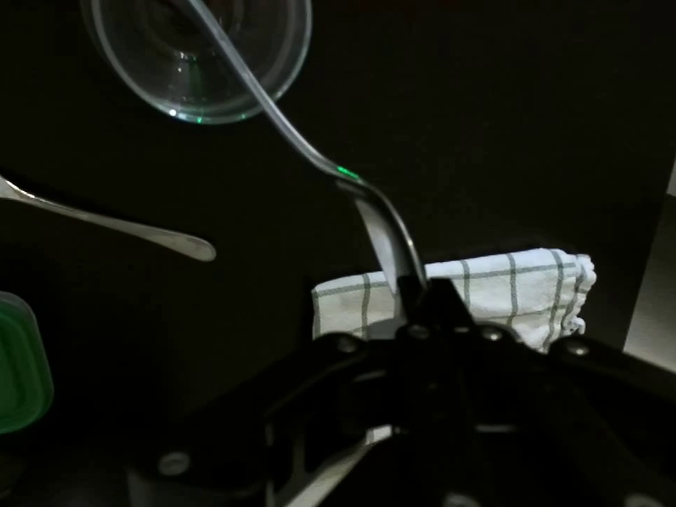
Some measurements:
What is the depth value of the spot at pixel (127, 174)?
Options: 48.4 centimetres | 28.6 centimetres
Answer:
28.6 centimetres
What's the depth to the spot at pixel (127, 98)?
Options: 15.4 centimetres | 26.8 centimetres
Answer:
26.8 centimetres
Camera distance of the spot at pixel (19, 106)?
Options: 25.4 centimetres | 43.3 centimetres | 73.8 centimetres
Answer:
25.4 centimetres
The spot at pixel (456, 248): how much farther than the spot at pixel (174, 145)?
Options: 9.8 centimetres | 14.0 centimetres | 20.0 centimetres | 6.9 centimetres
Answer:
9.8 centimetres
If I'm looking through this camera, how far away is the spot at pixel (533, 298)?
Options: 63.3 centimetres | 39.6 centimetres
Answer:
39.6 centimetres
